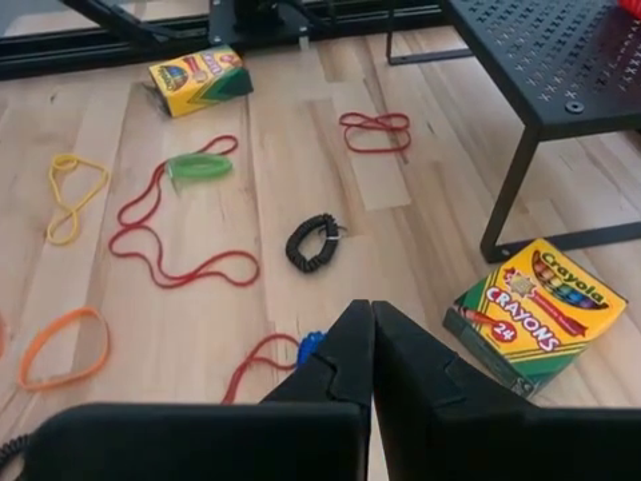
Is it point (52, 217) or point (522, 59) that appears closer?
point (522, 59)

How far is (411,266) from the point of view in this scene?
338 millimetres

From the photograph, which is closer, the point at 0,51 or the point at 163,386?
the point at 163,386

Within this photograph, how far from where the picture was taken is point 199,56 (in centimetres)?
50.1

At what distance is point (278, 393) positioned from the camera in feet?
0.206

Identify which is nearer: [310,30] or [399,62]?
[399,62]

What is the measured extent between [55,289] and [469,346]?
0.316m

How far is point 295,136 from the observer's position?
0.446 metres

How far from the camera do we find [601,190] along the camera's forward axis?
377 mm

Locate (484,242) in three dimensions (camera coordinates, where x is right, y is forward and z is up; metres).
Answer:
(0.127, 0.332, -0.002)

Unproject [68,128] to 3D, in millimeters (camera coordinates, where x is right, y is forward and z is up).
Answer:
(-272, 477, 121)

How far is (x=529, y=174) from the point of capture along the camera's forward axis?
394 millimetres

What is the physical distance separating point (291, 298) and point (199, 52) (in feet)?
1.106

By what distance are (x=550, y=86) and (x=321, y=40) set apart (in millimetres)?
386

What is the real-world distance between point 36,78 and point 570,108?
0.594 m

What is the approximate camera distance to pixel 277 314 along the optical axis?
0.319 m

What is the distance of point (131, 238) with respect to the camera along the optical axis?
14.69 inches

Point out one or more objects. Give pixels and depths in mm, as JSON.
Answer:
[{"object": "yellow crayon box", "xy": [540, 314], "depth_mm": 276}]
